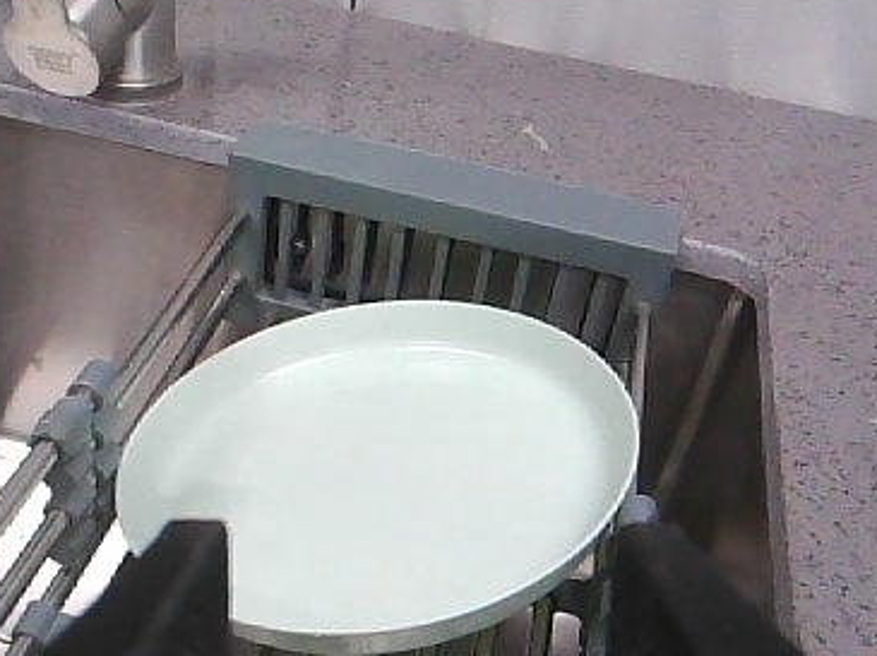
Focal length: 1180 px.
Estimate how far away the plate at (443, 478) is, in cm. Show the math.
Physical size ≈ 17.5 cm
Endpoints: (118, 478), (633, 478)
Size in the image = 633 - 118 = 515 px
Distance from the camera = focal length × physical size / size in the image = 1180 × 17.5 / 515 = 40.1 cm
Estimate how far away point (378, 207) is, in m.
0.51
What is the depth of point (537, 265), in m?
0.51
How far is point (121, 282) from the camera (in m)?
0.56
